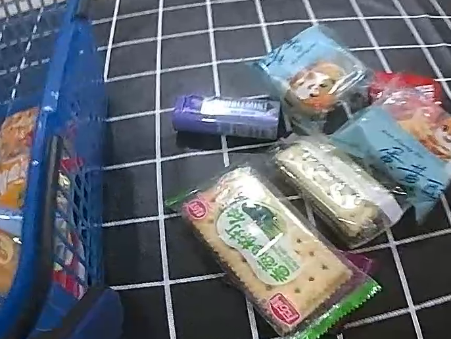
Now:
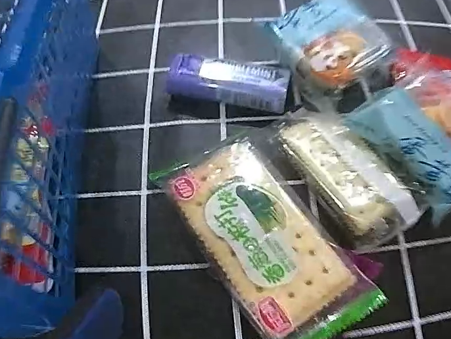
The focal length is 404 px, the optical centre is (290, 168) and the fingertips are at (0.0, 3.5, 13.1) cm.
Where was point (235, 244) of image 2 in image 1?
[245, 252]
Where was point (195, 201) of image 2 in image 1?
[207, 220]
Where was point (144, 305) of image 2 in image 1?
[169, 313]
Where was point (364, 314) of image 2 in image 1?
[363, 301]
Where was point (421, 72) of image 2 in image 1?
[394, 91]
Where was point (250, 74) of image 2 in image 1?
[245, 107]
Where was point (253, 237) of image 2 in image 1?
[260, 245]
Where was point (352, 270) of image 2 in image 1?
[348, 265]
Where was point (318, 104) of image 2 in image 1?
[306, 128]
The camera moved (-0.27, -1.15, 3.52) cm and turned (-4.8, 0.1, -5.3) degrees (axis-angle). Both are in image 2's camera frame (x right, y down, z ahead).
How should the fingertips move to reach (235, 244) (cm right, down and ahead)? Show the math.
Same point in image 1: (245, 252)
Lens distortion: small
With the camera's turn undone = (245, 252) rotated by (4.8, -0.1, 5.3) degrees = (239, 213)
Shift in y = 213 − 244 = -31 px
Pixels from centre = 213 − 168 = 45 px
Depth = (focal length × move down − pixels from centre × move ahead) / shift = (404 × (-1.15) − 45 × 3.52) / (-31) = (-464.6 − 158.4) / (-31) = -623 / (-31) = 20.1 cm
Right of the camera = (x − centre x) × depth / focal length = (235 − 290) × 20.1 / 404 = -2.7 cm
Down from the camera = (y − centre y) × depth / focal length = (244 − 168) × 20.1 / 404 = 3.8 cm
Offset = (right, down, depth) − fingertips = (-2.7, 3.8, 20.1) − (0.0, 3.5, 13.1) = (-2.7, 0.3, 7.0) cm
Would closing now pinch that exact spot? no
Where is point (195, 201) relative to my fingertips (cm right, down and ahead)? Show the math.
Same point in image 1: (207, 220)
Lens distortion: small
With the camera's turn undone = (207, 220) rotated by (4.8, -0.1, 5.3) degrees = (204, 178)
Shift in y = 178 − 201 = -23 px
Pixels from centre = 178 − 168 = 10 px
Depth = (focal length × move down − pixels from centre × move ahead) / shift = (404 × (-1.15) − 10 × 3.52) / (-23) = (-464.6 − 35.2) / (-23) = -499.8 / (-23) = 21.7 cm
Right of the camera = (x − centre x) × depth / focal length = (195 − 290) × 21.7 / 404 = -5.1 cm
Down from the camera = (y − centre y) × depth / focal length = (201 − 168) × 21.7 / 404 = 1.8 cm
Offset = (right, down, depth) − fingertips = (-5.1, 1.8, 21.7) − (0.0, 3.5, 13.1) = (-5.1, -1.7, 8.6) cm
Would closing now pinch that exact spot? no
